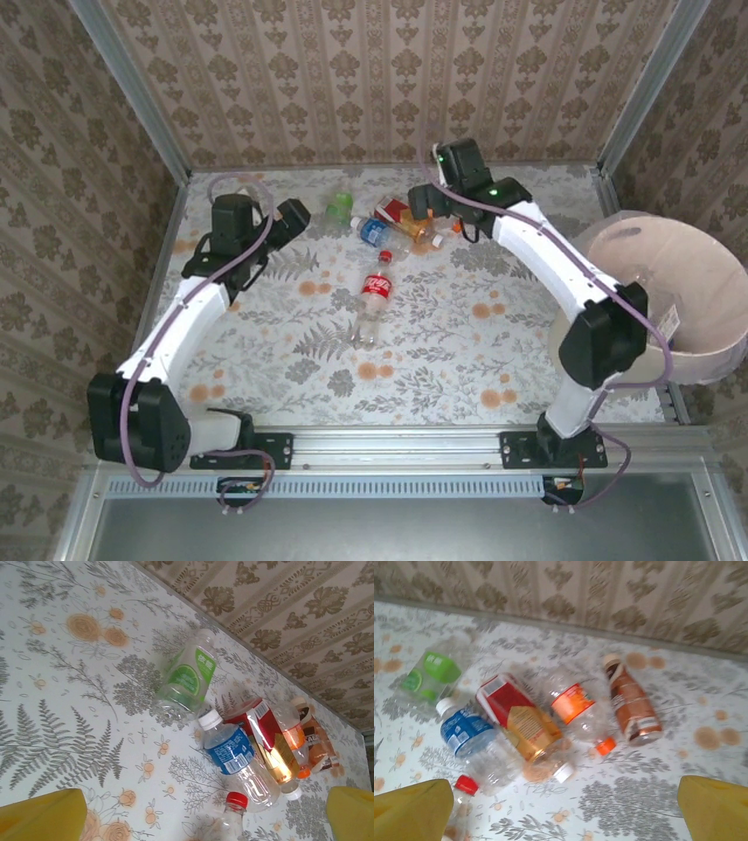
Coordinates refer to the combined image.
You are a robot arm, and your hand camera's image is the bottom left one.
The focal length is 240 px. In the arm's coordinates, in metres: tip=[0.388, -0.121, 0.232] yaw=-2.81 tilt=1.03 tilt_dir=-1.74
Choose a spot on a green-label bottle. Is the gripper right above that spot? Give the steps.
Green-label bottle: at (187, 678)
Going straight down, the gripper lands at: (77, 807)
Offset right in the image ≈ 0.092 m
Offset up in the image ≈ 0.154 m
Image right, in the arm's axes = (cos(yaw), sin(yaw)) = (cos(-2.81), sin(-2.81)) = (-0.946, -0.326)
Image up, in the arm's axes = (-sin(yaw), cos(yaw)) = (0.326, -0.946)
Move = offset right × image right + offset up × image up = 0.092 × (-0.946, -0.326) + 0.154 × (0.326, -0.946) = (-0.037, -0.176) m
New position = tip + move = (0.388, -0.121) + (-0.037, -0.176) = (0.351, -0.297) m
Length of the move = √((-0.037)² + (-0.176)²) = 0.180 m
Lined up (within 0.02 m)? 0.180 ≥ 0.02, so no
